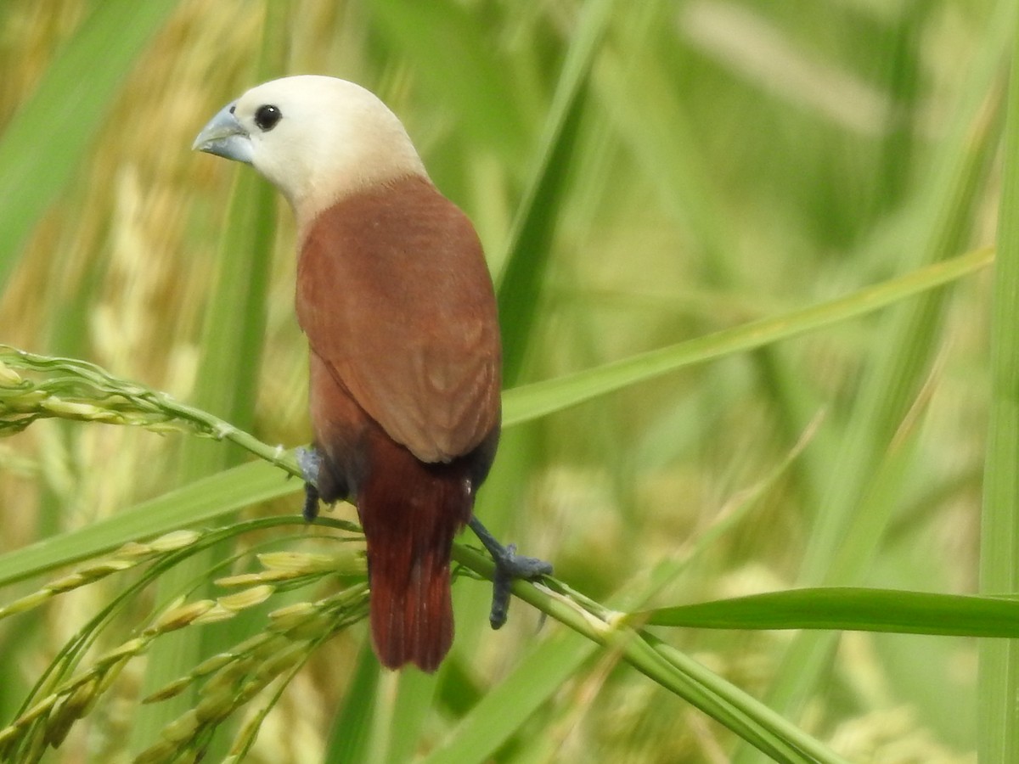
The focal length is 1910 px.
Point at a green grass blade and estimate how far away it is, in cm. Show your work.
Position in the image: (728, 342)
Edge pixels: (503, 412), (988, 261)
Size in the image = √((988 − 503)² + (412 − 261)²) = 508 px
Physical size ≈ 8.4 cm
Depth = focal length × physical size / size in the image = 1910 × 8.4 / 508 = 31.6 cm
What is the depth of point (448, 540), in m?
0.308
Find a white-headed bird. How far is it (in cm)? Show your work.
Position in the image: (385, 345)
Edge pixels: (316, 75), (447, 650)
Size in the image = √((447 − 316)² + (650 − 75)²) = 590 px
Physical size ≈ 10.0 cm
Depth = focal length × physical size / size in the image = 1910 × 10.0 / 590 = 32.4 cm
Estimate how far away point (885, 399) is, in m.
0.328
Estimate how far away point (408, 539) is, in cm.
30.5
